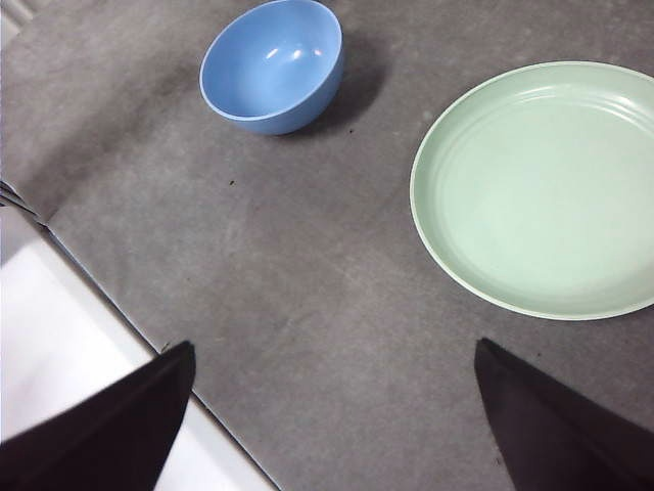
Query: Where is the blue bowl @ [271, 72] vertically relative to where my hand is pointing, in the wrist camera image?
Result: 6.5 cm up.
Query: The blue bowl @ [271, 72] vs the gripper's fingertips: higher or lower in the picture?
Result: In the picture, the blue bowl @ [271, 72] appears higher than the gripper's fingertips.
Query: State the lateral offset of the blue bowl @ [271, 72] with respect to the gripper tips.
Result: 6.5 cm left or so.
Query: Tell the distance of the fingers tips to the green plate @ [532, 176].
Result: Approximately 27.8 cm.
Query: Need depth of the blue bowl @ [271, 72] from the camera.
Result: The depth is 46.7 cm.
